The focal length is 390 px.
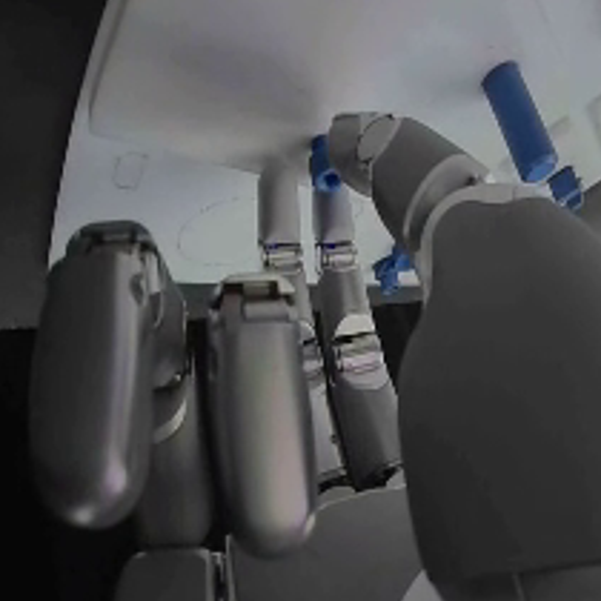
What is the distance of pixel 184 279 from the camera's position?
9.15 inches

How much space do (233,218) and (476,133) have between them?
12.0cm

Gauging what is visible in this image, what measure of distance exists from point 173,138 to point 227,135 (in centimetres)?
1.8

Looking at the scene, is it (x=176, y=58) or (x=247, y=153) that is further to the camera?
(x=247, y=153)

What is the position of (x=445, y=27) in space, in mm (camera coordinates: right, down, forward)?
(41, -68, 100)

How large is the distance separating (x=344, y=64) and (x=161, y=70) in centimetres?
5.3

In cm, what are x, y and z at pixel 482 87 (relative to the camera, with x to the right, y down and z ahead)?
(6.7, -6.6, 12.6)

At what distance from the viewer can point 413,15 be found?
9.5 cm

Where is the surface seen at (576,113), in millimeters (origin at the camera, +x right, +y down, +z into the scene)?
(160, -91, 175)

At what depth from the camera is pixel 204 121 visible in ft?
0.375

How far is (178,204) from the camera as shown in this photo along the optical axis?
6.69 inches

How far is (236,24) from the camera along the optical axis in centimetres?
8.9

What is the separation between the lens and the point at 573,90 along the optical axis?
156 mm

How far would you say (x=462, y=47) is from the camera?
108 millimetres

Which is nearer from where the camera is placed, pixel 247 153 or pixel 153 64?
pixel 153 64

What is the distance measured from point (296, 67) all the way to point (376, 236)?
0.159 m

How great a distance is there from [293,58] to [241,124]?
0.026 metres

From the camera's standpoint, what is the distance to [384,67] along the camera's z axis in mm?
111

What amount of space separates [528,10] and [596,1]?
0.052 metres

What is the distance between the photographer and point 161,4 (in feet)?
0.262
